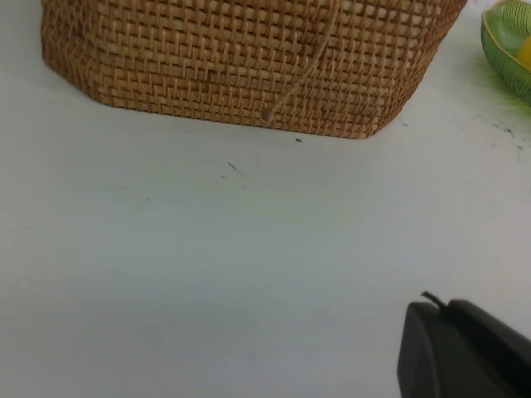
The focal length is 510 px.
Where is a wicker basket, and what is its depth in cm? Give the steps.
Pixel: (242, 62)
Edges: (51, 69), (426, 69)
Apparent size = 426 − 51 = 375 px
True size ≈ 24.0 cm
Depth = focal length × true size ÷ apparent size = 510 × 24.0 ÷ 375 = 32.6 cm
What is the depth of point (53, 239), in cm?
23.7
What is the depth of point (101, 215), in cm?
25.6
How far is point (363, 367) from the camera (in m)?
0.239
